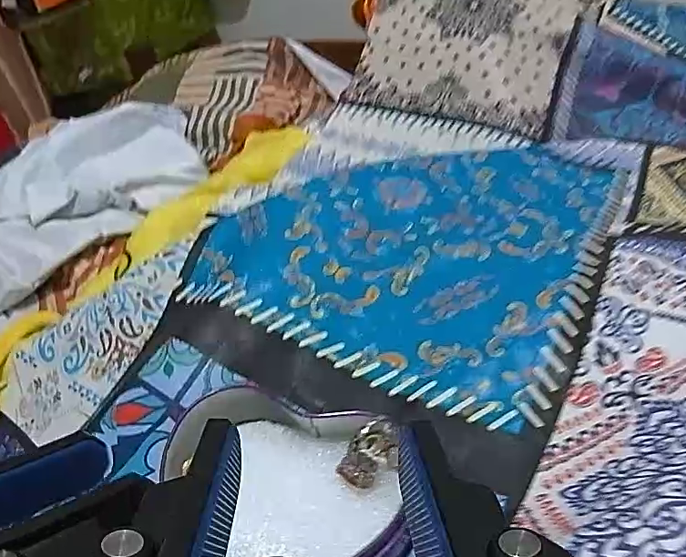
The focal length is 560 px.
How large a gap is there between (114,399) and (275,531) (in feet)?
0.418

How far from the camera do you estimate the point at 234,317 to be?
29.3cm

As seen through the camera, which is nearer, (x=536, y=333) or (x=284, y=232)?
(x=536, y=333)

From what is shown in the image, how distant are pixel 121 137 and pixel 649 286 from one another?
0.850 meters

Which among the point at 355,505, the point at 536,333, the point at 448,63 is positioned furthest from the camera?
the point at 448,63

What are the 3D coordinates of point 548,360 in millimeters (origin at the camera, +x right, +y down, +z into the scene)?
(98, 38, 252)

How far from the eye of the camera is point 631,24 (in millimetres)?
562

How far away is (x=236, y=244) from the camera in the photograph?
332mm

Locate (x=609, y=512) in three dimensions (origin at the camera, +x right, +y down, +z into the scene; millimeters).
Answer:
(94, 80, 167)

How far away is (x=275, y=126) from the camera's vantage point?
3.037ft

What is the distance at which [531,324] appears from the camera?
0.266m

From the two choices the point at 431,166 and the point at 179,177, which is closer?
the point at 431,166

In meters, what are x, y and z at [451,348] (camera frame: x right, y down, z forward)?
(0.053, 0.034, 0.271)

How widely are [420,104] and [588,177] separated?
0.219 m

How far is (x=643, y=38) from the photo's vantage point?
1.803ft

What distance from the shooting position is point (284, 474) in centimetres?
21.4

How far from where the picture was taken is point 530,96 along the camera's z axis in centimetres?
51.8

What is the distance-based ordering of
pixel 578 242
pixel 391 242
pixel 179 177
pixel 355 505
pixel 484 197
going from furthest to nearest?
1. pixel 179 177
2. pixel 484 197
3. pixel 391 242
4. pixel 578 242
5. pixel 355 505

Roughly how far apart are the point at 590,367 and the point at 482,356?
54 millimetres

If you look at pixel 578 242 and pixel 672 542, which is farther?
pixel 578 242

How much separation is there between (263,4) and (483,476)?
5.641 ft

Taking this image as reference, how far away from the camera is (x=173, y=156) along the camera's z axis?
2.766ft

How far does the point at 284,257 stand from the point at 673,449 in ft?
0.722
